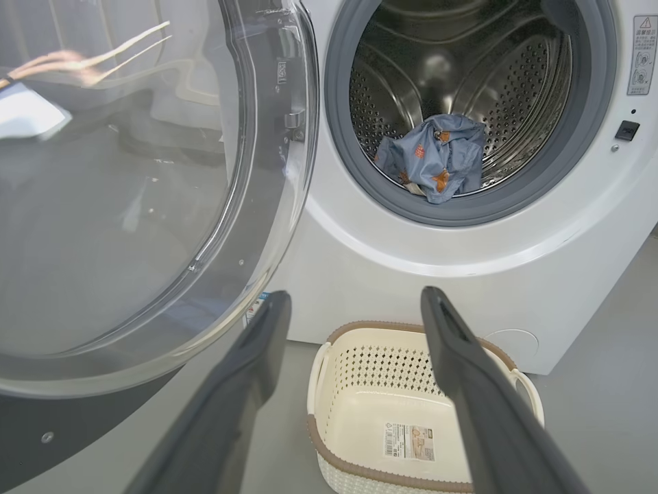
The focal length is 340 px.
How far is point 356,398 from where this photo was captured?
54.0 centimetres

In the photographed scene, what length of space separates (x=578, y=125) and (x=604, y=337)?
0.556m

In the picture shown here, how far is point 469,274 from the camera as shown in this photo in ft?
1.546

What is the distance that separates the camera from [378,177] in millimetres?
432

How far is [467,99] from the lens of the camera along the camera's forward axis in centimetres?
65.5

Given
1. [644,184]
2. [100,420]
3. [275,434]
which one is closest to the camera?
[100,420]

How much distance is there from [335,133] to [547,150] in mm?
274

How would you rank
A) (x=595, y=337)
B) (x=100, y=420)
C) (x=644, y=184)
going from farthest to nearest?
(x=595, y=337) → (x=644, y=184) → (x=100, y=420)

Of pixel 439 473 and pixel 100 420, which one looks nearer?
pixel 100 420

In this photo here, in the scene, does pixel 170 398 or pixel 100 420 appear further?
pixel 170 398

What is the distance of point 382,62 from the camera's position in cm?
64.0

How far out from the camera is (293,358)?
1.958 ft

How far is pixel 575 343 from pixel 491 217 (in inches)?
17.04

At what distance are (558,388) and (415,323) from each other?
0.299 meters

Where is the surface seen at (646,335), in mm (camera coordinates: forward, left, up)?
(674, -714, -203)

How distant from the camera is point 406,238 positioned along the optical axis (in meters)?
0.476

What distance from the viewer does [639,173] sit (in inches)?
13.86

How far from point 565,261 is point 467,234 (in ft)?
0.459

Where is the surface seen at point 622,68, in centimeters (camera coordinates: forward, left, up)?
(31.2, -31.1, 19.0)

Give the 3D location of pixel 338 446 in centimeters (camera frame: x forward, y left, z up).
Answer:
(47.9, -1.4, -28.2)

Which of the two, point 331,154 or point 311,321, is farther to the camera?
point 311,321

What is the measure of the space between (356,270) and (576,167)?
1.047ft

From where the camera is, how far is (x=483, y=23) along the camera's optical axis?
1.851 feet
